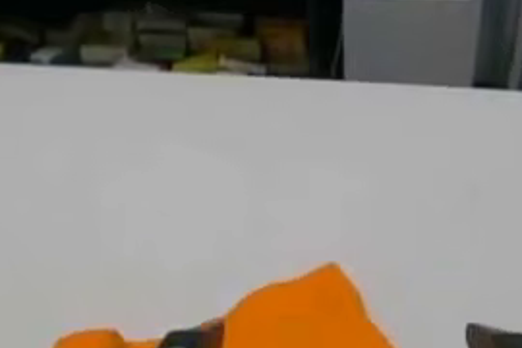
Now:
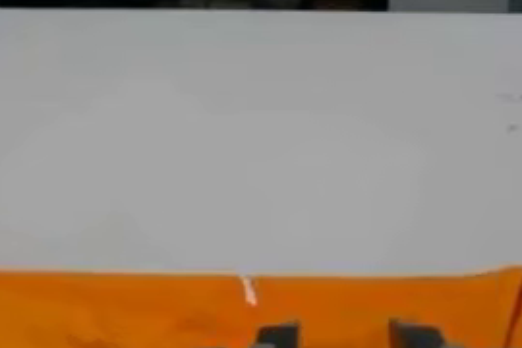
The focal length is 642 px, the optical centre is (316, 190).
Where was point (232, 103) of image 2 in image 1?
[84, 274]
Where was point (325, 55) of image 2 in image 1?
[258, 166]
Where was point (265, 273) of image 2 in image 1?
out of view
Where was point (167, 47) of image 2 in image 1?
out of view
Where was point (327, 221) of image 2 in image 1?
out of view
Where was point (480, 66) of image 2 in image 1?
out of view
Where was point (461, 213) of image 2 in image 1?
out of view
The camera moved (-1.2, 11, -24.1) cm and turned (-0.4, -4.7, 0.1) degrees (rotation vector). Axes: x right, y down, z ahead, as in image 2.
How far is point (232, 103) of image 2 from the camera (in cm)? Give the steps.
Match in image 1: (84, 274)
Lens distortion: small
With the camera's turn undone = (84, 274) rotated by (0.4, 4.7, -0.1) degrees = (142, 268)
Parallax in y = 268 − 103 = 165 px
Pixels from centre = 268 − 190 = 78 px
Depth = (focal length × move down − pixels from centre × move ahead) / parallax = (642 × 11 − 78 × (-24.1)) / 165 = (7062 − (-1879.8)) / 165 = 8941.8 / 165 = 54.2 cm
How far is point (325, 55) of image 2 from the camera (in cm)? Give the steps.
Match in image 1: (258, 166)
Lens distortion: small
With the camera's turn undone = (258, 166) rotated by (0.4, 4.7, -0.1) degrees = (311, 162)
Parallax in y = 162 − 55 = 107 px
Pixels from centre = 162 − 190 = -28 px
Depth = (focal length × move down − pixels from centre × move ahead) / parallax = (642 × 11 − (-28) × (-24.1)) / 107 = (7062 − 674.8) / 107 = 6387.2 / 107 = 59.7 cm
